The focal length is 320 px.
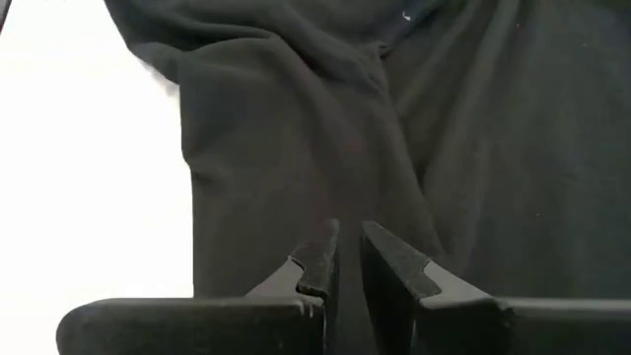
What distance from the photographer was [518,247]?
167 millimetres

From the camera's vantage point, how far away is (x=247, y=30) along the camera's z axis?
19.8 centimetres

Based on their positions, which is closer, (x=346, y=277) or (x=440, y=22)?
(x=346, y=277)

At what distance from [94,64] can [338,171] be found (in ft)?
0.601

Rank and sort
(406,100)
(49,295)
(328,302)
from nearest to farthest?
(328,302) → (49,295) → (406,100)

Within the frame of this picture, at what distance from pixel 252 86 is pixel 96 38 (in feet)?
0.449

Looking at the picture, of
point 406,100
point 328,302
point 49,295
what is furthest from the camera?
point 406,100

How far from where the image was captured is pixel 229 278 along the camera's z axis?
0.149 meters

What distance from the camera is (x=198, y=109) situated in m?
0.176

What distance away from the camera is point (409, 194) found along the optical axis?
0.554 ft

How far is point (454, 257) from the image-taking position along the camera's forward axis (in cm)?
15.8

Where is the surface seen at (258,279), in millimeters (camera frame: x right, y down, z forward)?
(-26, 47, 149)

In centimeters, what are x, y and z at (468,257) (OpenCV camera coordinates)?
(7.8, 4.0, 16.0)

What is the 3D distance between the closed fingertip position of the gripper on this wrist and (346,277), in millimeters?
48

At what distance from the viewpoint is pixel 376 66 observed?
0.200 meters

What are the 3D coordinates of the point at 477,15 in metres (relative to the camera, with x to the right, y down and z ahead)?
(0.119, -0.120, 0.231)

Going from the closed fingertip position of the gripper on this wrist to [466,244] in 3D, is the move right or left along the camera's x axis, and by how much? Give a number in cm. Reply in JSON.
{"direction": "right", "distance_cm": 6.7}

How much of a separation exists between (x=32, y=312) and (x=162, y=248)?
5.7 cm

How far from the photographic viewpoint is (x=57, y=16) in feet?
0.782

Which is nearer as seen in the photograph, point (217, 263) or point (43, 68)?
point (217, 263)

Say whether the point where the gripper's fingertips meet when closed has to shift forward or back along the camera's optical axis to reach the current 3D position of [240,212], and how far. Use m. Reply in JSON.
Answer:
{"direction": "forward", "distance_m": 0.052}

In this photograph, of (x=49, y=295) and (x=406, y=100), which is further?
(x=406, y=100)

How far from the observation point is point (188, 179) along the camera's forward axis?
0.176 metres

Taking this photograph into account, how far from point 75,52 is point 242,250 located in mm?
191

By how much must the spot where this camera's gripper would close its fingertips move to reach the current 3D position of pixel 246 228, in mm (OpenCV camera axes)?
(-44, 6, 49)

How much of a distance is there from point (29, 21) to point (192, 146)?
0.605ft
